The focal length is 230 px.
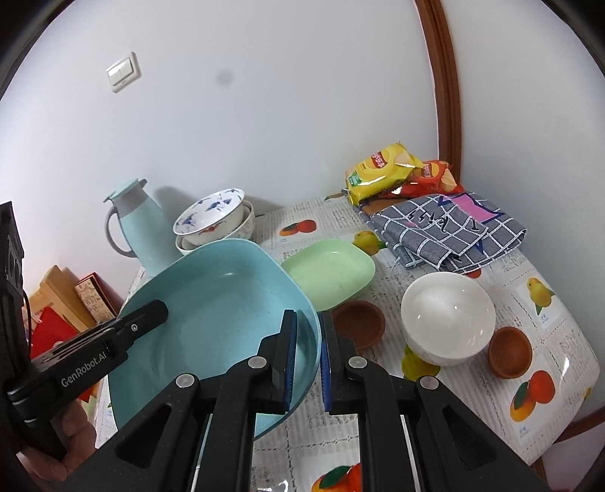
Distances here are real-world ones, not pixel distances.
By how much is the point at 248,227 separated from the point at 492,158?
62.8 cm

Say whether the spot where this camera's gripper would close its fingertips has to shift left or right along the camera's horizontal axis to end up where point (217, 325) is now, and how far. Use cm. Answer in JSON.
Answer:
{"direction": "left", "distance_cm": 6.3}

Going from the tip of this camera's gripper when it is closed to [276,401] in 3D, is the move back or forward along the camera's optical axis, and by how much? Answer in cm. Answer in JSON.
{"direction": "back", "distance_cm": 6.8}

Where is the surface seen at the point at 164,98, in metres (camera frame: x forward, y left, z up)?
(0.379, 0.340, 0.379)

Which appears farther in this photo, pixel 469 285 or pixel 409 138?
pixel 409 138

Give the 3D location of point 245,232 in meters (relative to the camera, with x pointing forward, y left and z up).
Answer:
(0.455, 0.124, 0.051)

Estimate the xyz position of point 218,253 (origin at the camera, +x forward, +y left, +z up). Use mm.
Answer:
(163, 65, 4)

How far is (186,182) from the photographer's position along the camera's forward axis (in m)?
0.523

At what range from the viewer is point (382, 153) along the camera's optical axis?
47.4cm

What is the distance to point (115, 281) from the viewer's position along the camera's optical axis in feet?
2.109

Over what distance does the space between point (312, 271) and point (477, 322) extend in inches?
10.78

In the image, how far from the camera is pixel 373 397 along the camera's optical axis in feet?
0.190

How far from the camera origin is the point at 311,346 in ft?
0.351

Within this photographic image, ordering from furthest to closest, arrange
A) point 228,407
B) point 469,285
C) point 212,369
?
point 469,285 → point 212,369 → point 228,407

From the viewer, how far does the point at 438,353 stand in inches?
7.62

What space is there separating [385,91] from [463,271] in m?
0.482

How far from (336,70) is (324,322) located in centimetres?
57.8

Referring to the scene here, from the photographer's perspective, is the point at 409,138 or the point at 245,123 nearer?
the point at 245,123

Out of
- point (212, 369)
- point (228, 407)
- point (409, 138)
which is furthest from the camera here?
point (409, 138)

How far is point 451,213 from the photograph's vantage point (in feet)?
1.241

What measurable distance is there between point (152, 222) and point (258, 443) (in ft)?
1.598

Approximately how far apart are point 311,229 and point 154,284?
0.380m

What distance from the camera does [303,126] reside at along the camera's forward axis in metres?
0.501

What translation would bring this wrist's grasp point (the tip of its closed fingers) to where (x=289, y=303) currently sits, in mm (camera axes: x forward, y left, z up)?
(1, 12, 11)

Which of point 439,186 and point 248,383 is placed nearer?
point 248,383

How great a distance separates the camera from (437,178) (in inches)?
17.23

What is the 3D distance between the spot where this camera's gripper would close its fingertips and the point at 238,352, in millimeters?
51
